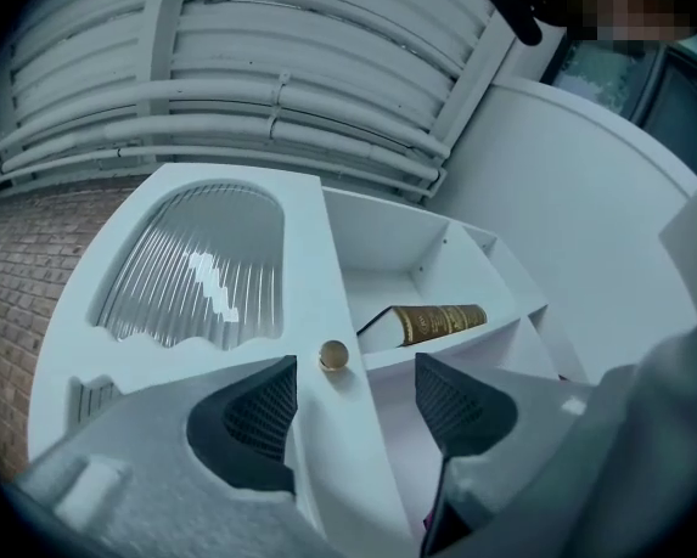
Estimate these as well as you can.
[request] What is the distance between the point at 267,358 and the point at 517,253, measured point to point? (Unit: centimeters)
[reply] 114.4 centimeters.
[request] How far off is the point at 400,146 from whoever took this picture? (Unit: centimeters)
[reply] 115.3 centimeters.
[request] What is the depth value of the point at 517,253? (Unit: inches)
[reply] 29.2 inches.
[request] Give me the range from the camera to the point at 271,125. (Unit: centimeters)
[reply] 62.3 centimeters.
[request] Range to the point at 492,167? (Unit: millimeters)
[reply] 804 millimeters.
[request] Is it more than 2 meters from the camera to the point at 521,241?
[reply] No.
